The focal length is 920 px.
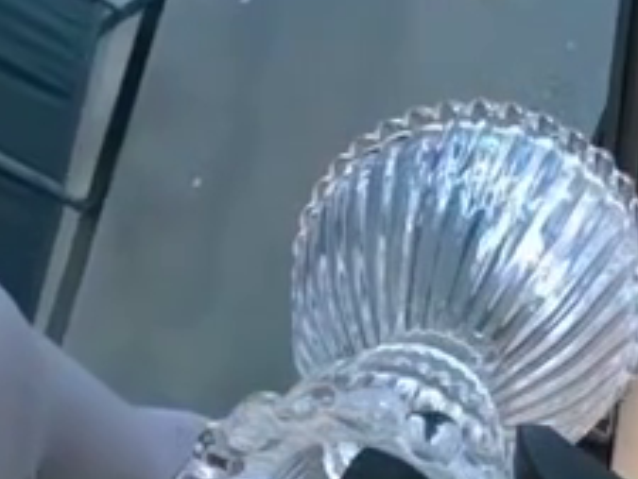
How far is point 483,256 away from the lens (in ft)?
0.440

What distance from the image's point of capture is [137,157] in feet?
7.004

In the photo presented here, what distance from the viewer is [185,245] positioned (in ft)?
6.310

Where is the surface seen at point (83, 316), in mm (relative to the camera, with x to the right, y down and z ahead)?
(-501, 169, 2027)

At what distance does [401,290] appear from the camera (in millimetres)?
133

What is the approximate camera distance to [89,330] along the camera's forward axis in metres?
2.003

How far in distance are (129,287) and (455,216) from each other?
1.891 metres

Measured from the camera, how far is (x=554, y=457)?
0.298 ft

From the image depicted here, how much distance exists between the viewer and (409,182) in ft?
0.479

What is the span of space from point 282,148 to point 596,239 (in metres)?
1.737

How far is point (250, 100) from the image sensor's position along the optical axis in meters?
1.978

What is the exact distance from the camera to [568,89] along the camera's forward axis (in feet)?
4.958

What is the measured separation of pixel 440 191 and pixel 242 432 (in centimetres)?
6.4

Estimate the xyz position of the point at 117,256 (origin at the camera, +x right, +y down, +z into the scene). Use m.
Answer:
(-0.429, 0.040, 2.040)

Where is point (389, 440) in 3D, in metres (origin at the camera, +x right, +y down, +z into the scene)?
(0.007, 0.019, 0.087)
